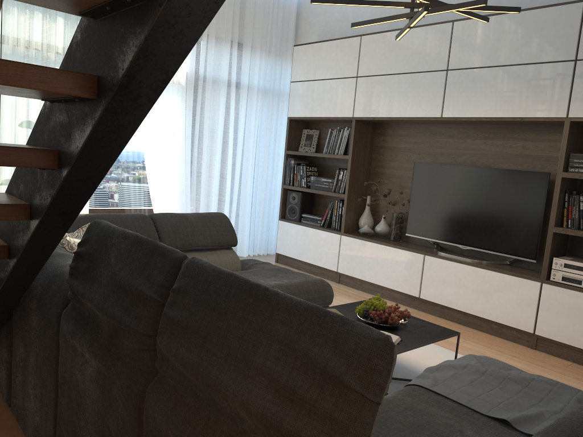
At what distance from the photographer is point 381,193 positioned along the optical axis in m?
5.17

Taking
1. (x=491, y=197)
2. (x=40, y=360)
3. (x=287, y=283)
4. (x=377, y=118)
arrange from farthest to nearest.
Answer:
(x=377, y=118) → (x=491, y=197) → (x=287, y=283) → (x=40, y=360)

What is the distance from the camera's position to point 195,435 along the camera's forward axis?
1051mm

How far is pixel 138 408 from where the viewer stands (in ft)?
4.12

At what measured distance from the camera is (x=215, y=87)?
5445mm

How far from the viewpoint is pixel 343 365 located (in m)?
0.81

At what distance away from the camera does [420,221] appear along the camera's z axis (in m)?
4.66

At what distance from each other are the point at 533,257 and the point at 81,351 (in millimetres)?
3445

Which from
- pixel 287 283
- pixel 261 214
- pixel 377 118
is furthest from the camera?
pixel 261 214

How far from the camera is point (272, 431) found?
2.87 feet

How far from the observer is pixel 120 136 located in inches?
46.8

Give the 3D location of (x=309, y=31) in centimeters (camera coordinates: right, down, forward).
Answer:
(21, -220, 595)

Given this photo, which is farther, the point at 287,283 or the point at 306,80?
the point at 306,80

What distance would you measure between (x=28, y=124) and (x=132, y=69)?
2.93 feet

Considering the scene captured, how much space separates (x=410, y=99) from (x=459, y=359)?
2.81m

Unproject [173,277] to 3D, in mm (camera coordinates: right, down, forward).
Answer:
(-292, 146, 1254)

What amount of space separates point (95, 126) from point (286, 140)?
15.5ft

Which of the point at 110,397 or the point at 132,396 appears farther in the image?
the point at 110,397

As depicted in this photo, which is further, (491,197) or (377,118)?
(377,118)

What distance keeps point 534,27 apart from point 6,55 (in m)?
3.44

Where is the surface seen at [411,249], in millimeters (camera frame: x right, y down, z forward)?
(1078, 278, 4521)

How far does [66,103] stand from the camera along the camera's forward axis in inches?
49.7

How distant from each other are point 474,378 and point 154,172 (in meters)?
3.79
